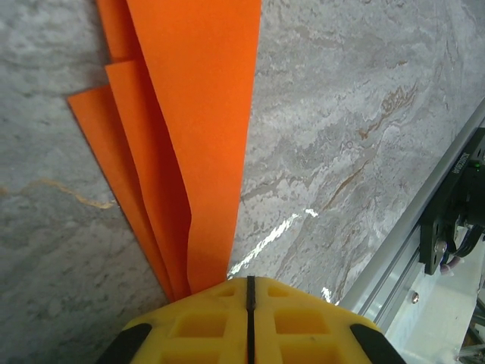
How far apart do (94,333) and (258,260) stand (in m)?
0.054

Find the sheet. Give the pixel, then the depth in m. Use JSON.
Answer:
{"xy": [200, 114], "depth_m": 0.071}

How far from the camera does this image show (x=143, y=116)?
63mm

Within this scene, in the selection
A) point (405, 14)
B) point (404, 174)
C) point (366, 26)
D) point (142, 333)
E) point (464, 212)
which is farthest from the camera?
point (464, 212)

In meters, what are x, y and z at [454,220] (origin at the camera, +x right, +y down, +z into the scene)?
(0.189, 0.035, 0.266)

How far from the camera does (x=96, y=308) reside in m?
0.066

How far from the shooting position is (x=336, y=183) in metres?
0.133

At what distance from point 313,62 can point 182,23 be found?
0.186ft

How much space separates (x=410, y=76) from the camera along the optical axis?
17.2cm

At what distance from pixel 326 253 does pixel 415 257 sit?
0.164m

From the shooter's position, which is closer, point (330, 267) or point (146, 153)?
point (146, 153)

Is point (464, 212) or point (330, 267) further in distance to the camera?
point (464, 212)

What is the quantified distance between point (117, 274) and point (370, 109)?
0.131 metres

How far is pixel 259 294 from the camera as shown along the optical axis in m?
0.077

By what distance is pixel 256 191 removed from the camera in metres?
0.096

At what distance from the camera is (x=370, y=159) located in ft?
0.505

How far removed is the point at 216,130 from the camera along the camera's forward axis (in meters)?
0.075

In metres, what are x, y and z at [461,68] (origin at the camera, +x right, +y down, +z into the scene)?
(0.181, -0.096, 0.247)
